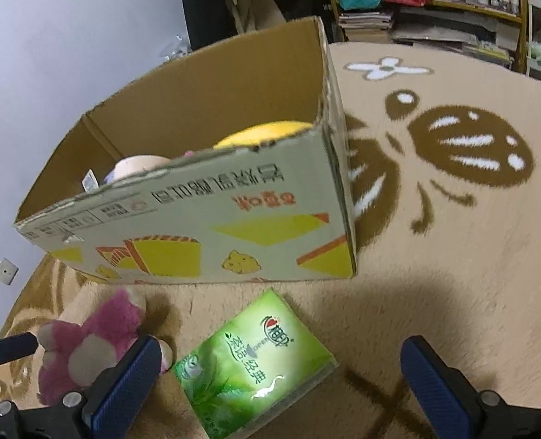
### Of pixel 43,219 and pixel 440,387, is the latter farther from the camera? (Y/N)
N

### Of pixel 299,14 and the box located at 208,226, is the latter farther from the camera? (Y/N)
N

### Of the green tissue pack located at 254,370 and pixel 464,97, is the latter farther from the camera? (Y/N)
Y

